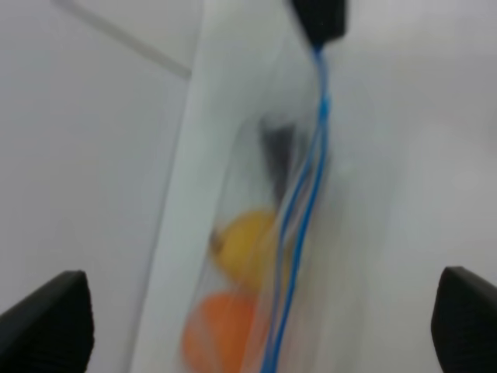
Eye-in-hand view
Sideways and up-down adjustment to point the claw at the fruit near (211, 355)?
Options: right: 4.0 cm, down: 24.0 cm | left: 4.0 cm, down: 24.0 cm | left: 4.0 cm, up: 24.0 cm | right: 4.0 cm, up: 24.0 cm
left: 4.0 cm, down: 24.0 cm
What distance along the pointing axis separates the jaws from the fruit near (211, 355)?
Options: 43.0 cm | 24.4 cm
24.4 cm
